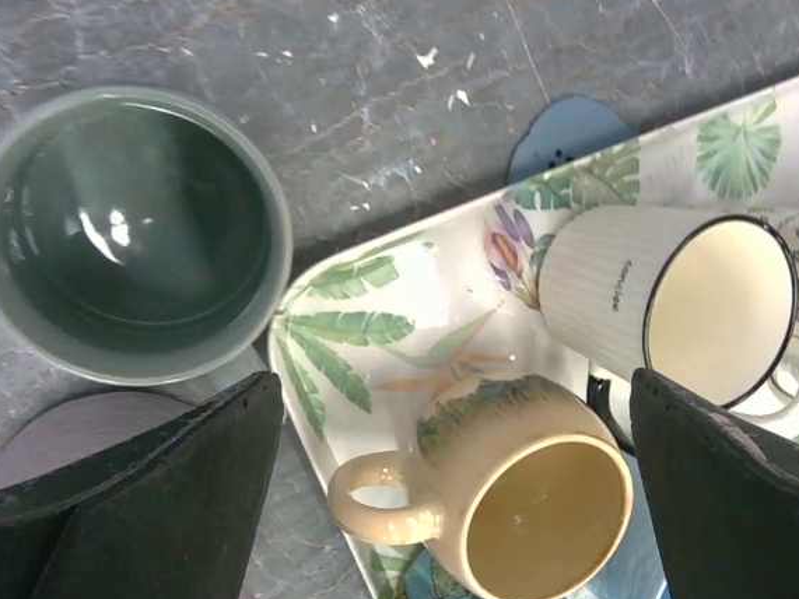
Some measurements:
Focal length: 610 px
From where the picture was taken, the grey-blue coaster at (575, 128) is about 32.6 cm away.
Seen from the wrist camera, the grey-green cup is offset from the fingertips by 13.7 cm left.
Laterally, the grey-blue coaster at (575, 128) lies away from the gripper tips by 6.6 cm right.
